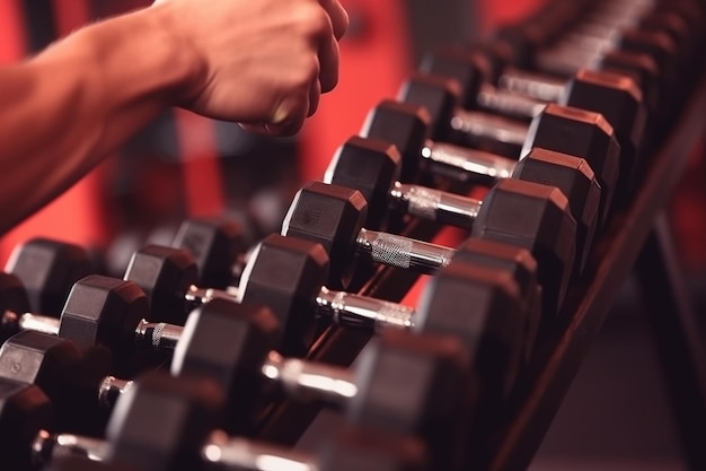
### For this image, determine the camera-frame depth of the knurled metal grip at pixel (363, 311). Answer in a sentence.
Its depth is about 1.73m.

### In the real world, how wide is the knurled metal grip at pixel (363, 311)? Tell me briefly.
0.03m or so.

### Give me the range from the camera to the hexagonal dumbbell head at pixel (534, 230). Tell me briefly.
About 1.70m from the camera.

